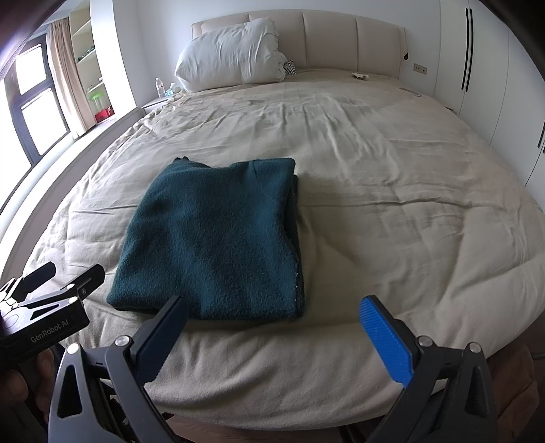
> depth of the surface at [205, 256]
21.5 cm from the camera.
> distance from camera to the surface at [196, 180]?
The depth is 28.5 cm.
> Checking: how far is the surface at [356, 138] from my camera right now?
Around 44.5 cm.
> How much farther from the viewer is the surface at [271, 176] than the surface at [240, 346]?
About 11.3 cm further away.
